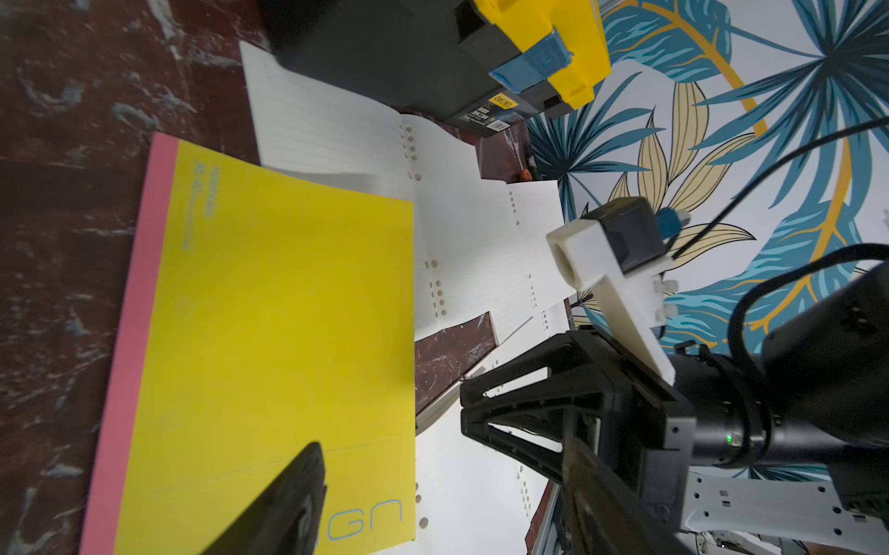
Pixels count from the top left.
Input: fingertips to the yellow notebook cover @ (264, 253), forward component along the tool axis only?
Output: 4.2 in
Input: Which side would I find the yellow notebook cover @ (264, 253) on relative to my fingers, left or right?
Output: left
